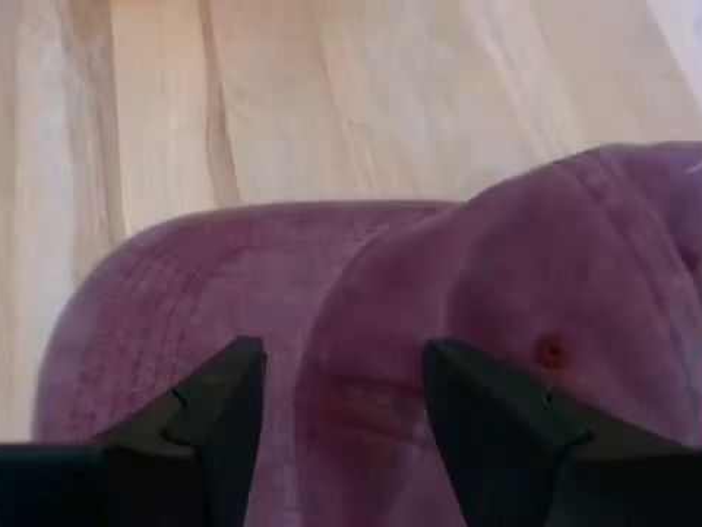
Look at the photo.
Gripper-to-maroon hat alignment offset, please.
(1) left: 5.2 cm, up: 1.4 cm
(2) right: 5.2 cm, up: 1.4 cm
2
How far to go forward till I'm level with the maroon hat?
1.3 cm
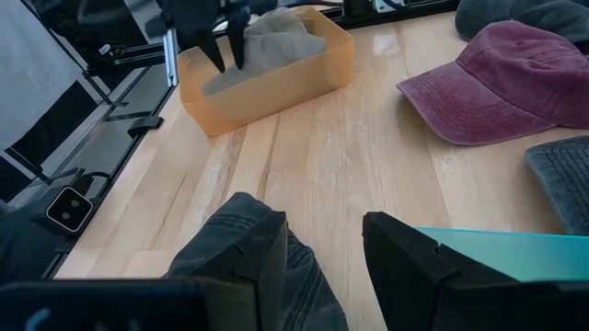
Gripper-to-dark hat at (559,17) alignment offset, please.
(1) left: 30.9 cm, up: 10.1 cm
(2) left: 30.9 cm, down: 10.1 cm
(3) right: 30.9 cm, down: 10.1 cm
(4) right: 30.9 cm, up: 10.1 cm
4
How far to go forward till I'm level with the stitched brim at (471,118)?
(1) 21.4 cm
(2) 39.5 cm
1
